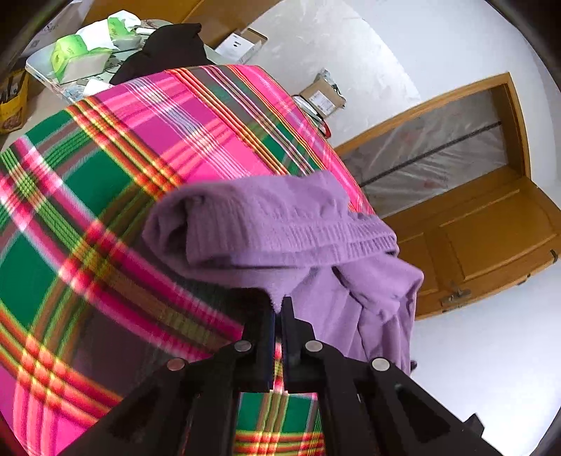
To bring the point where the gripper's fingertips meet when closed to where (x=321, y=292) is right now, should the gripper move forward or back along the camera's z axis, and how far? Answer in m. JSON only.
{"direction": "forward", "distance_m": 0.068}

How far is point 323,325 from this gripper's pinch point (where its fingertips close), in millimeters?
78

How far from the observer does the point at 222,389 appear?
0.180ft

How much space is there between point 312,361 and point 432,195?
195.3cm

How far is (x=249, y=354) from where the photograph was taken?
0.245 feet

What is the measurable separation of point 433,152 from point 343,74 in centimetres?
92.9

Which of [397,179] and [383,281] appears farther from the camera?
[397,179]

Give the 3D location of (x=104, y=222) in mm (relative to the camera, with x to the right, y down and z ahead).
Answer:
(-98, -14, 92)

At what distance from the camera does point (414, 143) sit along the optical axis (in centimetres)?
121.9

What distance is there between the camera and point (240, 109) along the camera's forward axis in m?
0.232

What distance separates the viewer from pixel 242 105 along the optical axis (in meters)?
0.242

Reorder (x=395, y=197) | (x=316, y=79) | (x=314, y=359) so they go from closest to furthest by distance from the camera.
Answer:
(x=314, y=359) < (x=316, y=79) < (x=395, y=197)

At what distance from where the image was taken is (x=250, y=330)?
0.091m

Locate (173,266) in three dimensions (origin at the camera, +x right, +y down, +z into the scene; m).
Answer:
(-0.059, 0.011, 0.110)

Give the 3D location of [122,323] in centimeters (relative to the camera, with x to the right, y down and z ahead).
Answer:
(-8.1, 4.0, 8.5)

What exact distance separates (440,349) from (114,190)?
1.457 meters

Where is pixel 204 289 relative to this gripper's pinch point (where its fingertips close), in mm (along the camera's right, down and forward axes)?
(-47, -7, 0)

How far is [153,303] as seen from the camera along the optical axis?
0.336 feet

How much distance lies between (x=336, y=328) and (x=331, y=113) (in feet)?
3.687

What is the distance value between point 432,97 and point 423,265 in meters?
1.032

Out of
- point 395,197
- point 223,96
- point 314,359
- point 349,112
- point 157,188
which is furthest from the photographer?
point 395,197

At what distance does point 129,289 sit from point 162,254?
2.8cm

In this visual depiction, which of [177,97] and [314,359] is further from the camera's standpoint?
[177,97]

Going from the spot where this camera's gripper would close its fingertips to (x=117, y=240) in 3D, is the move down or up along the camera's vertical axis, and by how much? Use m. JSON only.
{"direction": "up", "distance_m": 0.038}

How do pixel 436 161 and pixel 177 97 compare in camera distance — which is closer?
pixel 177 97

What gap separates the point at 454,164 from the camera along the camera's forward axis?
46.88 inches

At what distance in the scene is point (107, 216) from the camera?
0.309ft
